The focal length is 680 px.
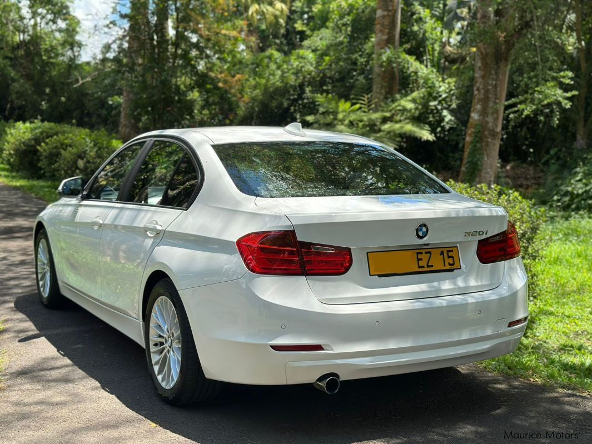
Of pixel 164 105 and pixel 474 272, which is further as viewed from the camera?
pixel 164 105

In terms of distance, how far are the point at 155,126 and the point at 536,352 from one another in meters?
16.1

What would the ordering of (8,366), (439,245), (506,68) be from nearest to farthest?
1. (439,245)
2. (8,366)
3. (506,68)

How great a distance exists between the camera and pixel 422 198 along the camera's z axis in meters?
4.07

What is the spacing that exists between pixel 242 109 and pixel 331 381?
1951cm

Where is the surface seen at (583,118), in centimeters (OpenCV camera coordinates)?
(654, -236, 1551)

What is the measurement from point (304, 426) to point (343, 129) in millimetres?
10973

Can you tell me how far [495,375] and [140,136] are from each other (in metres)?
3.22

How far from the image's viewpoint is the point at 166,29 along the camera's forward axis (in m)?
19.0

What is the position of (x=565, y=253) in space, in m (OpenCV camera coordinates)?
(3.39, 0.40, 8.61)

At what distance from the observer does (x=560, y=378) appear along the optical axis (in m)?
4.71

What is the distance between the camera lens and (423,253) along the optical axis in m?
3.68

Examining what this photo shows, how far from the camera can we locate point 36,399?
4.20 metres

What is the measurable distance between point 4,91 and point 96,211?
37.5m

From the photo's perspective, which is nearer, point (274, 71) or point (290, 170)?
point (290, 170)

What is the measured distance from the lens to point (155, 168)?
4.86 meters

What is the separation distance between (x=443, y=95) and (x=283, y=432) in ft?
47.7

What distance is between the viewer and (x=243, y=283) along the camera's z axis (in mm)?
3455

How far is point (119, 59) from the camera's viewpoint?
63.5 feet

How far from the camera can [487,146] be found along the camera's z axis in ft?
40.3

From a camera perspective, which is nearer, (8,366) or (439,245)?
(439,245)

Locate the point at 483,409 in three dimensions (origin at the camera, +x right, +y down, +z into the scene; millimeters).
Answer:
(1123, 1123, 4093)

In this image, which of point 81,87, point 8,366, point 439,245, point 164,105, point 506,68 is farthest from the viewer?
point 81,87
